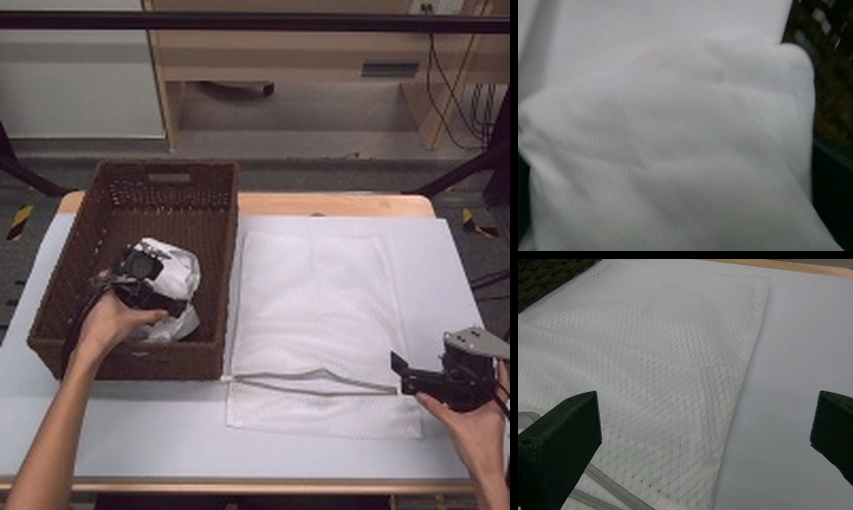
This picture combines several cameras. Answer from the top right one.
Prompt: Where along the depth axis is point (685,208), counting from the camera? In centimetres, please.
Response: 6.7 centimetres

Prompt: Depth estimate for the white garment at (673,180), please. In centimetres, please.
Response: 6.8 centimetres

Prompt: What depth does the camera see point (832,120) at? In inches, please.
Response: 5.9 inches

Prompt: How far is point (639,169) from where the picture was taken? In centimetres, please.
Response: 6.9 centimetres

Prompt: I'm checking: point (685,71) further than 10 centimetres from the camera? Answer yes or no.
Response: no

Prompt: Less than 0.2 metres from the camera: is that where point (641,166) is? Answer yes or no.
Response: yes

